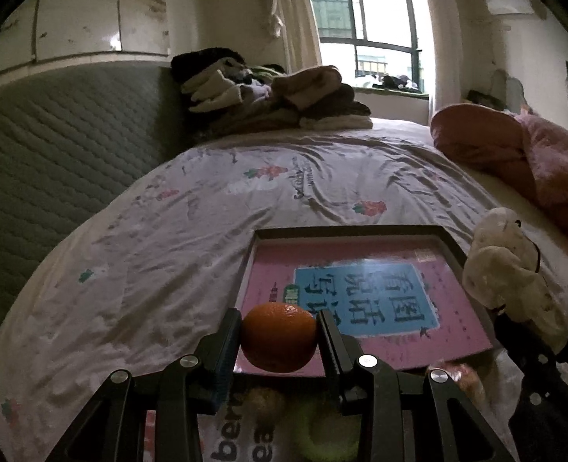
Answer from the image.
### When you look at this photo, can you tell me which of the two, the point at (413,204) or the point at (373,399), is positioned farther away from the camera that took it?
point at (413,204)

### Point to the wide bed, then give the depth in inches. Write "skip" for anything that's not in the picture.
(176,267), 13.0 inches

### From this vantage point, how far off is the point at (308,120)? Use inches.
43.8

